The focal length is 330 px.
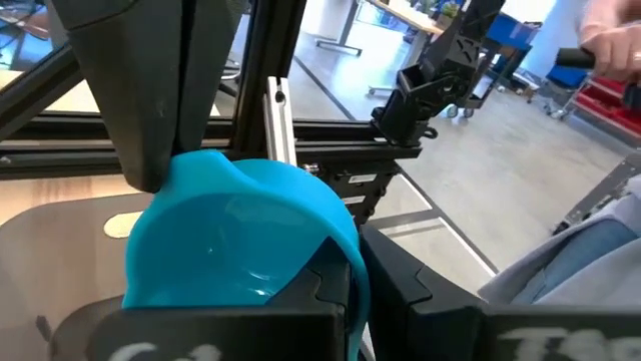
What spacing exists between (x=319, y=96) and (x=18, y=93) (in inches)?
100.60

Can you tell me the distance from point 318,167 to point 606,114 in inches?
202.19

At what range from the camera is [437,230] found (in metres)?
1.788

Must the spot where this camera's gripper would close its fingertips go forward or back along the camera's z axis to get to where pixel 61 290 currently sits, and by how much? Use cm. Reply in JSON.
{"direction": "forward", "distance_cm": 6.7}

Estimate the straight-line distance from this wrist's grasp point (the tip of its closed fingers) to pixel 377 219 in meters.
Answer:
1.624

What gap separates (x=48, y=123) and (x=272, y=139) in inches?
7.76

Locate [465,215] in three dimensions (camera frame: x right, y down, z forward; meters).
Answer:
(0.875, 0.191, 1.997)

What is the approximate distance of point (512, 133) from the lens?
139.66 inches

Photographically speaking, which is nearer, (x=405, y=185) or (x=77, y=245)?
(x=77, y=245)

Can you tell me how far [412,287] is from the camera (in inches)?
2.54

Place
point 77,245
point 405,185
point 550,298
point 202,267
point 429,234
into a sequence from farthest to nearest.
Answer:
point 405,185 > point 429,234 > point 550,298 > point 77,245 > point 202,267

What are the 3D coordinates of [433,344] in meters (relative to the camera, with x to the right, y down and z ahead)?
(0.017, 0.024, 0.049)

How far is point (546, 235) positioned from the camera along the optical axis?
210.0 cm

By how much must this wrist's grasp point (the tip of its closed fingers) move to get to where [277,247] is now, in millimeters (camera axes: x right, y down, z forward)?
(-27, 4, 10)

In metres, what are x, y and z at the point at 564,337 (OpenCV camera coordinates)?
(0.027, 0.017, 0.036)

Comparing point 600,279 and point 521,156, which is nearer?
point 600,279

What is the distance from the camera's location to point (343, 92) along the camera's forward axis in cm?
293.6

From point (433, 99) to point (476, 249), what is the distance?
1.587 metres

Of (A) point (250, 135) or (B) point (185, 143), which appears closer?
(B) point (185, 143)

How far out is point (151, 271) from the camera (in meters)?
0.101

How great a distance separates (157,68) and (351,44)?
4.186m

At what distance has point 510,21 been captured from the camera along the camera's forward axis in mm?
2700

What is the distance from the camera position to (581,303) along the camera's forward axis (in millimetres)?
565

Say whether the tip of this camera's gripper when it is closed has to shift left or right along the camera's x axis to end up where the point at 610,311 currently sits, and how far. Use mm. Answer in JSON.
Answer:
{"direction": "right", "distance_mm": 21}

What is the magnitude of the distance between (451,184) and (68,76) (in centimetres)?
229.0

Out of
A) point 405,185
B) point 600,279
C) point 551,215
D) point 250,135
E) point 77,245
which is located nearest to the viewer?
point 77,245

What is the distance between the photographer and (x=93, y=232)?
175mm
